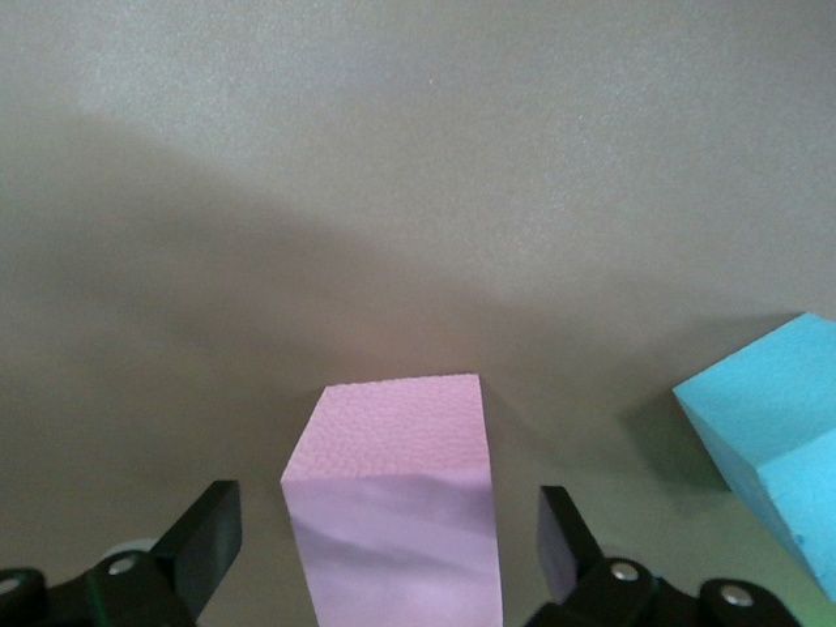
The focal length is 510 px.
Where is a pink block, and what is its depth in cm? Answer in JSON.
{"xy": [387, 476], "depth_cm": 13.9}
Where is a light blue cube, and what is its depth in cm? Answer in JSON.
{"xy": [762, 408], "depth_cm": 16.8}
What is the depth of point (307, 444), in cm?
15.9
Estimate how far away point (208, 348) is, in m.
0.20
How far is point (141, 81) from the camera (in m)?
0.17
